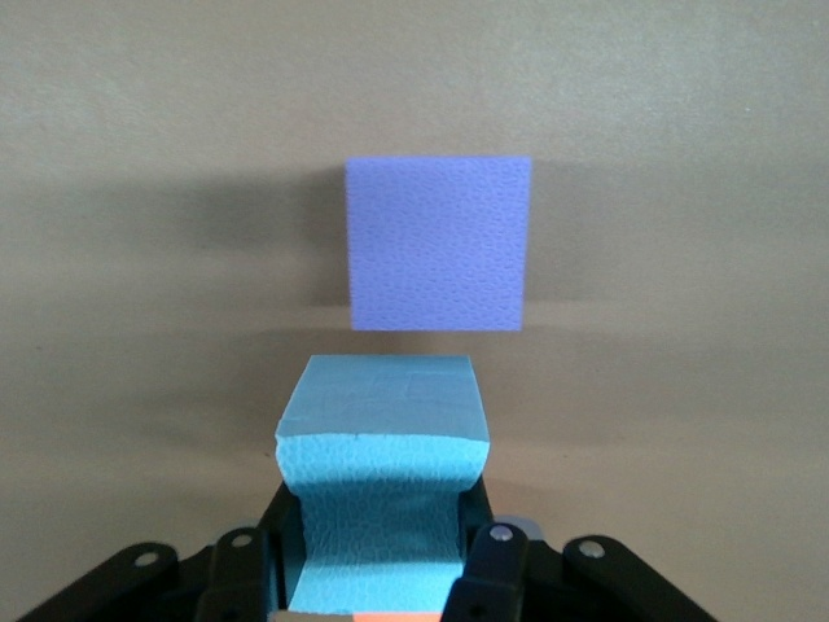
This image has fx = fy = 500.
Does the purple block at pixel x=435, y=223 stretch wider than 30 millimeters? yes
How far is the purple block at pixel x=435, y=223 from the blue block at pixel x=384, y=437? 7.2 centimeters
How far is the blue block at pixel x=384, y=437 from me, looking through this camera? 13.0 centimeters
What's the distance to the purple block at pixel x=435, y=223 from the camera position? 16.4 centimeters
